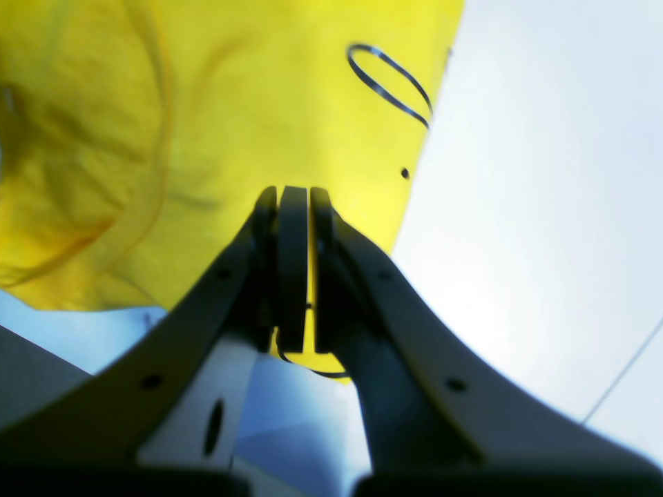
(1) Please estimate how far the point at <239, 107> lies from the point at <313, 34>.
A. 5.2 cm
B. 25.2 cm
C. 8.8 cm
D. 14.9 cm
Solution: A
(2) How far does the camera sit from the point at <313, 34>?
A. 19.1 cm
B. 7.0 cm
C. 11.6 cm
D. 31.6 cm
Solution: A
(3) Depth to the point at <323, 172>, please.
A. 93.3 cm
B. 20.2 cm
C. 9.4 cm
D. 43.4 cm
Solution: B
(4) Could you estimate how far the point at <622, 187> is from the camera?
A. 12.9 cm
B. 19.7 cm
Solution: B
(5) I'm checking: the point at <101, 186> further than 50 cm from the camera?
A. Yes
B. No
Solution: B
